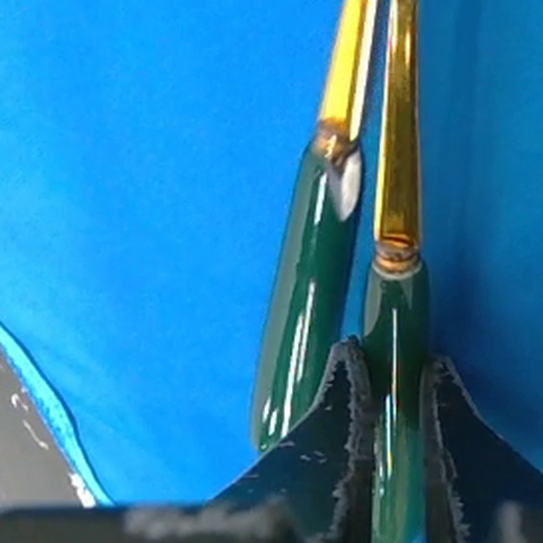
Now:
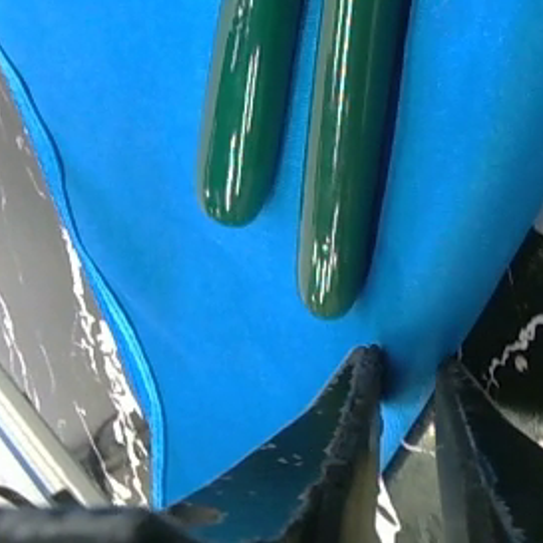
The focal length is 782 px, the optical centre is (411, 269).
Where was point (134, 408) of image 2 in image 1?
out of view
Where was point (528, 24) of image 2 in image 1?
out of view
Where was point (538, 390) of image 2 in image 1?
out of view
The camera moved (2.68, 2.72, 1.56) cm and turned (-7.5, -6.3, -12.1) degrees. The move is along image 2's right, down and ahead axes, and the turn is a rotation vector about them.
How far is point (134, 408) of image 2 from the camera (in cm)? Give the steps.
In image 1: out of view, so can't triangulate
Depth ≈ 30.7 cm
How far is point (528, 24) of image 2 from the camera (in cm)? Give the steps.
In image 1: out of view, so can't triangulate
Depth ≈ 10.1 cm
